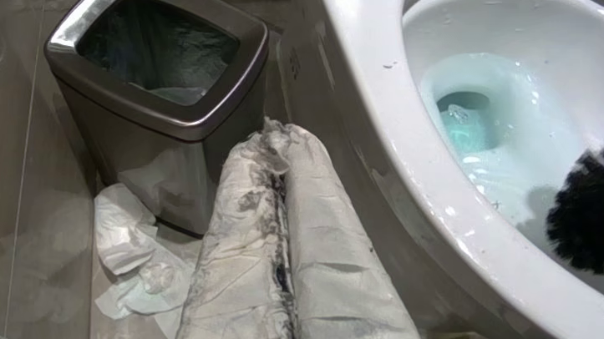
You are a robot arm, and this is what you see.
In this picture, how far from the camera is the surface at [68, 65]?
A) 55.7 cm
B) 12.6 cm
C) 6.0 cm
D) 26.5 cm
A
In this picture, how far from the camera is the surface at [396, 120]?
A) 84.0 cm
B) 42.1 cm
B
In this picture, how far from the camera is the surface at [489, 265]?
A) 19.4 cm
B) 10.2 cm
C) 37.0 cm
C
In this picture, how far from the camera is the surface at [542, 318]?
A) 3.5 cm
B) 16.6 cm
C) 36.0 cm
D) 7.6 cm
C
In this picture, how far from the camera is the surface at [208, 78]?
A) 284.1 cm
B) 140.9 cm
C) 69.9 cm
C
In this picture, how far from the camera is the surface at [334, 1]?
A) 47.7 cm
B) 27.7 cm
A
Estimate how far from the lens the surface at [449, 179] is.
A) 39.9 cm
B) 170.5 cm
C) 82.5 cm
A
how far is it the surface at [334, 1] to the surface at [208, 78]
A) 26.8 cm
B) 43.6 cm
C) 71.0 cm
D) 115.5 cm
A
